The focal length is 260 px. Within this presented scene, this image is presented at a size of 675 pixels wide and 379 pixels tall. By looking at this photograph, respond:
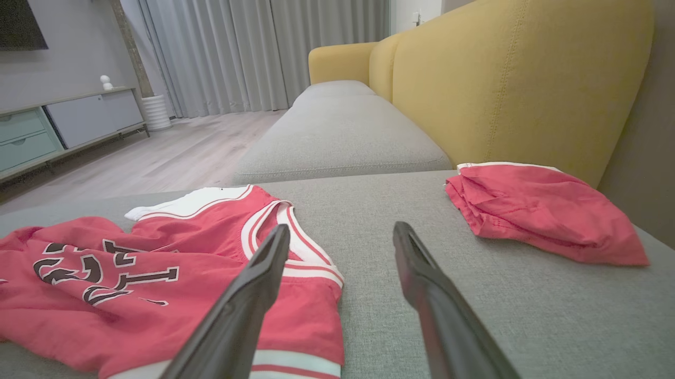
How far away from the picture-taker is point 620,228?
23.2 centimetres

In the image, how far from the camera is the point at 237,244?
0.264 metres

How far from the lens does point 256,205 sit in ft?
1.099

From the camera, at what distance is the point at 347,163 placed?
1.975 feet

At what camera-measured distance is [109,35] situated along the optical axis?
2504mm

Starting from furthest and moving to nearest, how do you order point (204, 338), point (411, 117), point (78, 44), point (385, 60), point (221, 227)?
point (78, 44), point (385, 60), point (411, 117), point (221, 227), point (204, 338)

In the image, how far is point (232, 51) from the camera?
3.197 m

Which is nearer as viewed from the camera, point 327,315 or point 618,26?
point 327,315

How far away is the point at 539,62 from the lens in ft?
1.477

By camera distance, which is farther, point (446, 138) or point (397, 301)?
point (446, 138)

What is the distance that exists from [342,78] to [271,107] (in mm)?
1344

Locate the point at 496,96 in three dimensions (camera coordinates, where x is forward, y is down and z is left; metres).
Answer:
(0.503, -0.226, -0.312)

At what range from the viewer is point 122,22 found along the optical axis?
2528mm

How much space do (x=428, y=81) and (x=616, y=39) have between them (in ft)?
1.586

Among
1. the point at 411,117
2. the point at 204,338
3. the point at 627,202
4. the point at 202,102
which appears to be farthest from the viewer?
the point at 202,102

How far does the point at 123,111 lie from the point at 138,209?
2.799m

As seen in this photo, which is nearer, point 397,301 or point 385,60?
point 397,301

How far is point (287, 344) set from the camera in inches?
6.45

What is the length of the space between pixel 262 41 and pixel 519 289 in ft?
12.438

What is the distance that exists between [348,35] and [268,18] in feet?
3.194

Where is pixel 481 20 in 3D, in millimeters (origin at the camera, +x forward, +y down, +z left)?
(532, -401, -303)

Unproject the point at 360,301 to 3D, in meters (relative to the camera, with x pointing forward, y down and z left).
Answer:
(0.209, 0.073, -0.018)

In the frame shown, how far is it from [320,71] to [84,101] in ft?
6.521
